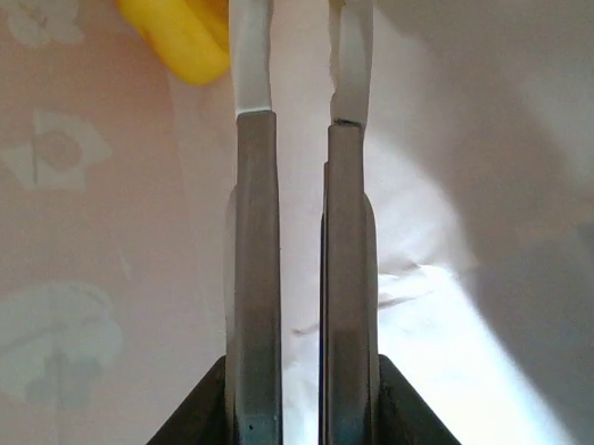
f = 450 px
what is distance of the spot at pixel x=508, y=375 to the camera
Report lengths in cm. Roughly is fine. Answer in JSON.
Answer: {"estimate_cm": 16}
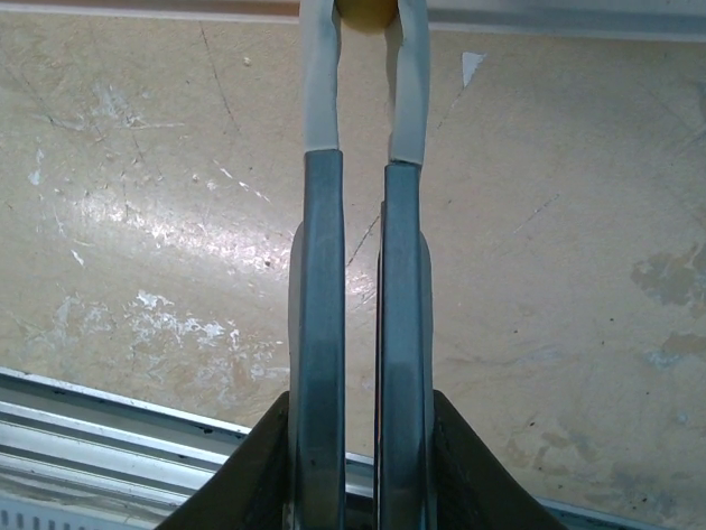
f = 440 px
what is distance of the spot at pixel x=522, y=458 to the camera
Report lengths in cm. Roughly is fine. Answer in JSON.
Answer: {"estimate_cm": 28}
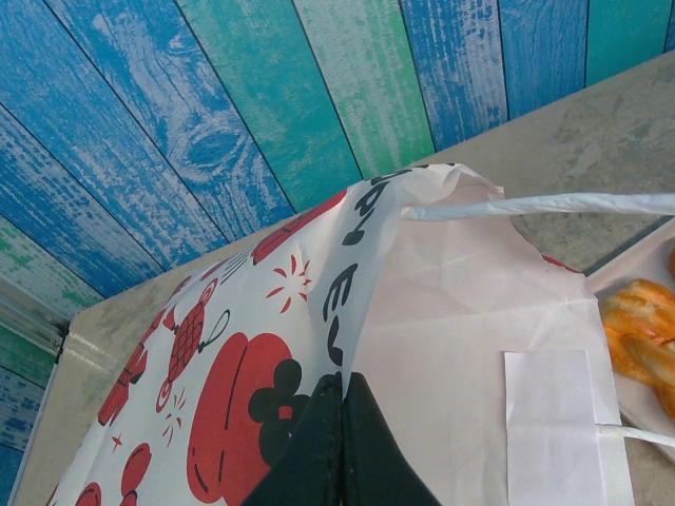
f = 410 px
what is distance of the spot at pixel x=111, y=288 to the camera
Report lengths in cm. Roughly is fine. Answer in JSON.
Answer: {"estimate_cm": 54}
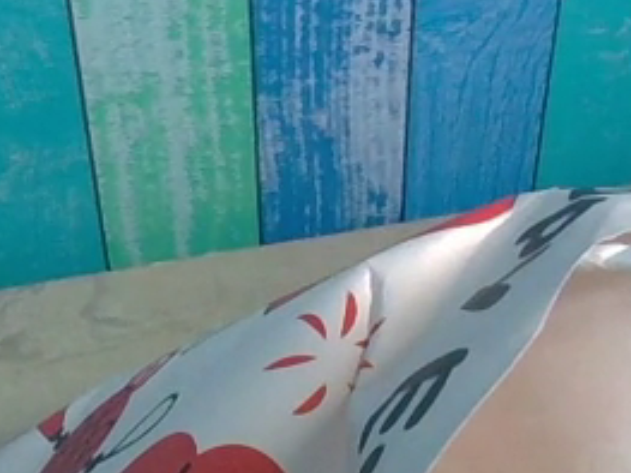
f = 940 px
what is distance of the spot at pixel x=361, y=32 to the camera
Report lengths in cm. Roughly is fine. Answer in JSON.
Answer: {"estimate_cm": 54}
